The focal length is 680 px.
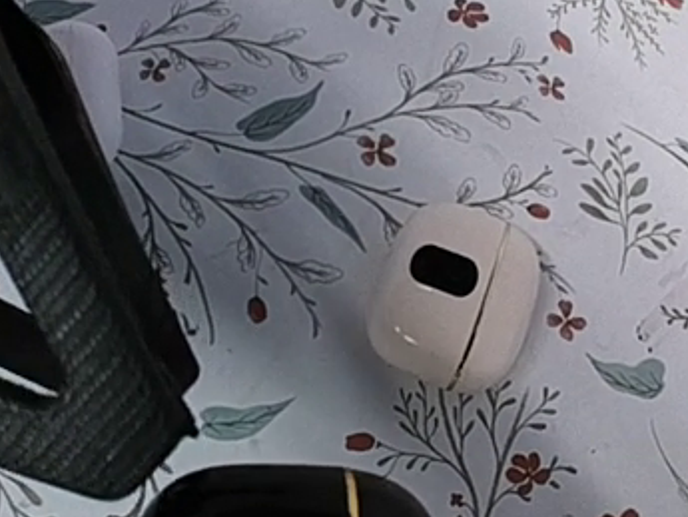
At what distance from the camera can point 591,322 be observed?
0.679 ft

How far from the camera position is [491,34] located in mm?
255

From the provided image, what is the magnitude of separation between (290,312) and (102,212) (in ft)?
0.41

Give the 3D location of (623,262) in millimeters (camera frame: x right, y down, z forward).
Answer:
(94, 1, 217)

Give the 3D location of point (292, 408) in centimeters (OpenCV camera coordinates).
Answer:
(-1.4, 4.2, 18.9)

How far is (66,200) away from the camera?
7.0 cm

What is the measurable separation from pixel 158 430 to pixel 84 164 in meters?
0.03

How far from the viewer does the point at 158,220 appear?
21.1 cm

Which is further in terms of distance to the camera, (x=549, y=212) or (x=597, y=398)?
(x=549, y=212)

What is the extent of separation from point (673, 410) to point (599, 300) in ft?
0.14

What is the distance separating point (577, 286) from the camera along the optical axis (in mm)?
212

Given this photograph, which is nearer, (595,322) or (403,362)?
(403,362)

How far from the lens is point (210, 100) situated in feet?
0.76

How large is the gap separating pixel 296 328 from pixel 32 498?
9.2 centimetres

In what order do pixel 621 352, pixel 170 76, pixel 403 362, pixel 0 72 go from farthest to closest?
pixel 170 76, pixel 621 352, pixel 403 362, pixel 0 72

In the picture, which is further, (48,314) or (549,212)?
(549,212)

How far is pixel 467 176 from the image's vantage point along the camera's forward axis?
22.6 cm

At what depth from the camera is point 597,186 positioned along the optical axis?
0.23 meters

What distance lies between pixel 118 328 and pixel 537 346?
15.6 centimetres

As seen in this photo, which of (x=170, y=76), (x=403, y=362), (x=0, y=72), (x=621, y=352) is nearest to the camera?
(x=0, y=72)

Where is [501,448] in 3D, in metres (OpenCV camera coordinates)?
(0.046, 0.054, 0.189)

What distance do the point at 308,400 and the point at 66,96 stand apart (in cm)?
12.7

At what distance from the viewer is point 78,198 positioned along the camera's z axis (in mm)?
75
